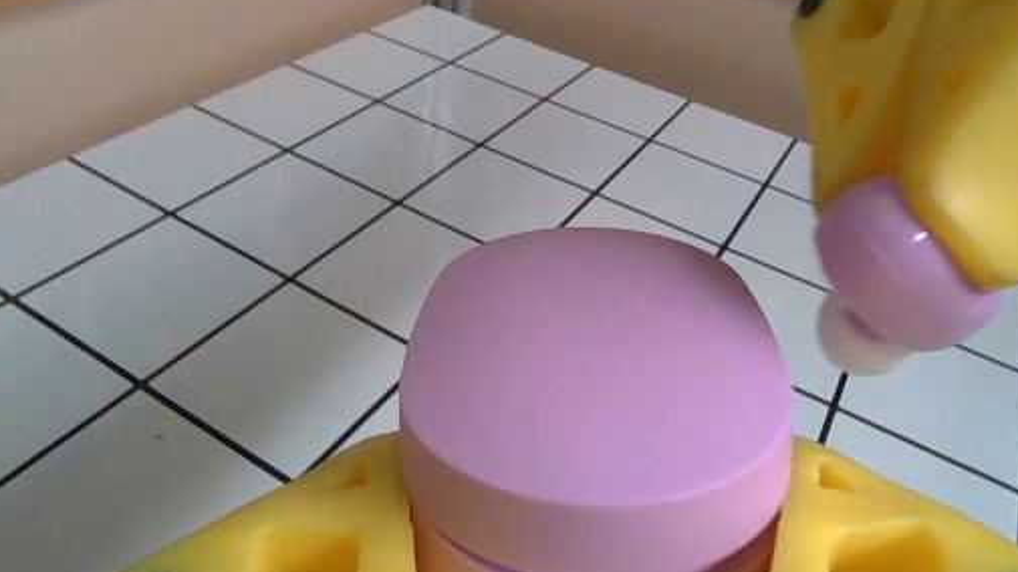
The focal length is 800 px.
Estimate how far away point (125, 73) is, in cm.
56.1
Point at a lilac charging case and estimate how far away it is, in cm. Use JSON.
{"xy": [597, 385], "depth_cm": 7.3}
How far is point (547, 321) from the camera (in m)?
0.081
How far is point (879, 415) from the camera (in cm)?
43.7
